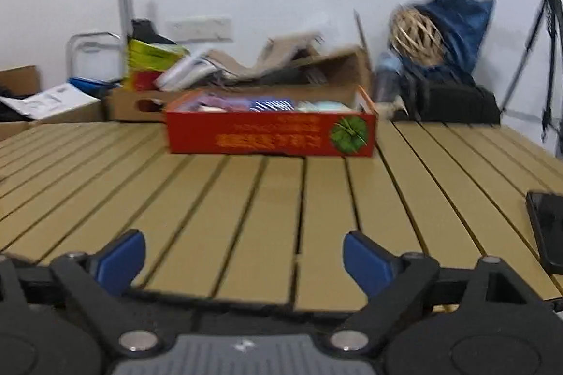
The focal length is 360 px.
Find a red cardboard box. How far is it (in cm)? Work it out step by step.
Location: (194, 132)
Edge pixels: (165, 119), (375, 121)
Span in pixels = √((375 - 165)² + (121 - 119)²) = 210 px
True span ≈ 32.0 cm
Distance = focal length × true span / span in pixels = 360 × 32.0 / 210 = 54.9 cm
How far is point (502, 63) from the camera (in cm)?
109.3
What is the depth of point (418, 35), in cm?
100.1
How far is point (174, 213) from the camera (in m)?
0.389
